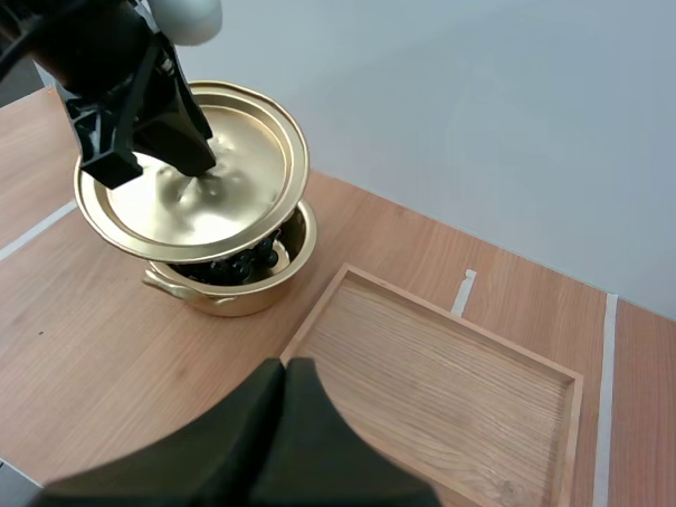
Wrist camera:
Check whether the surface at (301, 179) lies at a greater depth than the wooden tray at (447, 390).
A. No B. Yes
A. No
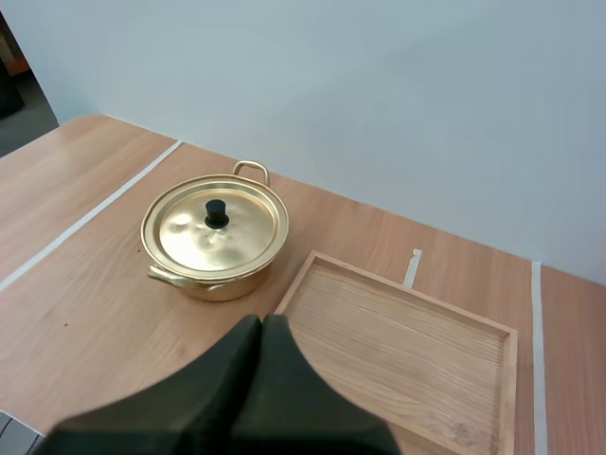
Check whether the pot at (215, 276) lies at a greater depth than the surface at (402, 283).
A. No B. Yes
A. No
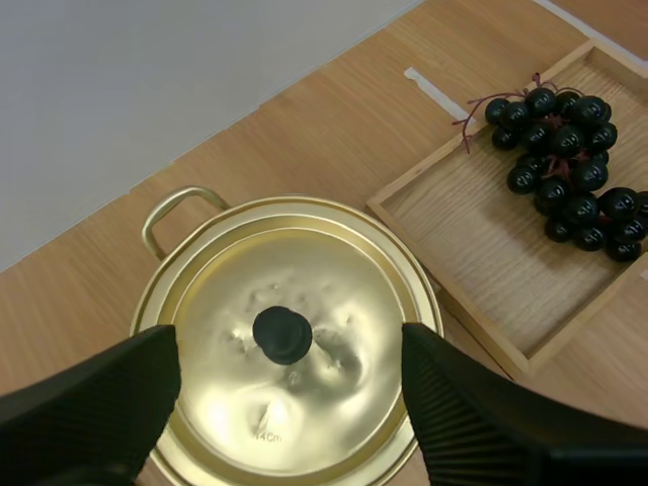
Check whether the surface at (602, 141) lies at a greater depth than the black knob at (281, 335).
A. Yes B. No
A. Yes
